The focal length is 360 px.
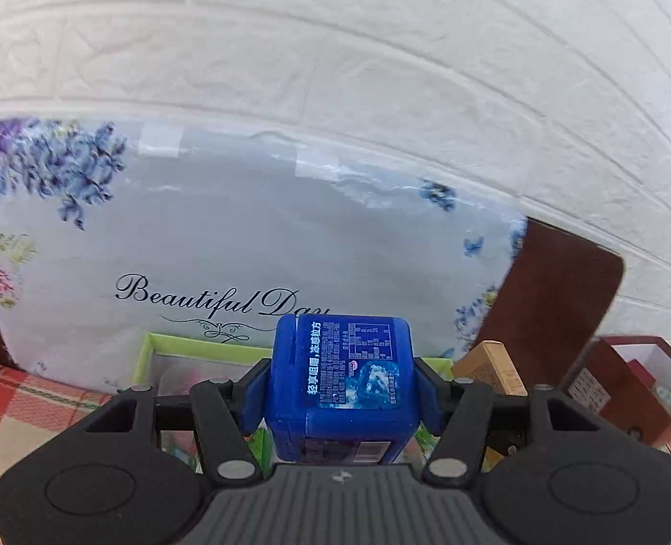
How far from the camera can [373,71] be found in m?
0.225

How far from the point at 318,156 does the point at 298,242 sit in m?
0.063

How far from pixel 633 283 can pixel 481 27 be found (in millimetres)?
427

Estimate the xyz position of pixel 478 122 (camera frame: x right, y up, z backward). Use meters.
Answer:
(0.114, 0.121, -0.254)

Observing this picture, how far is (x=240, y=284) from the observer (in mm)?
264

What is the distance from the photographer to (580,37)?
217 millimetres

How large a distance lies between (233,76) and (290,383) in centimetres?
20.1

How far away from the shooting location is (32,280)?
224 mm

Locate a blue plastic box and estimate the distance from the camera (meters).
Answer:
[344,381], 0.126 meters

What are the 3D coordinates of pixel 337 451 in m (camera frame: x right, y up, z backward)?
(0.001, -0.067, -0.122)

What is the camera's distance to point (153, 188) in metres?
0.216

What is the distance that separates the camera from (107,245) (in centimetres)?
22.7

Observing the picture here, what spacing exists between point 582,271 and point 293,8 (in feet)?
1.223

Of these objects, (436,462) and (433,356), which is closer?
(436,462)

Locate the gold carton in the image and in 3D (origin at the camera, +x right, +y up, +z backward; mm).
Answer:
(498, 369), at (95, -56, -188)

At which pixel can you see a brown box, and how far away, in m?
[636,386], 0.339 m

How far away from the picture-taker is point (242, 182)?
228mm

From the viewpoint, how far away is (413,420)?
0.116m

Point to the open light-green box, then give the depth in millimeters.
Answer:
(153,345), 270 millimeters

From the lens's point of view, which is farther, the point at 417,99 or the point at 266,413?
the point at 417,99
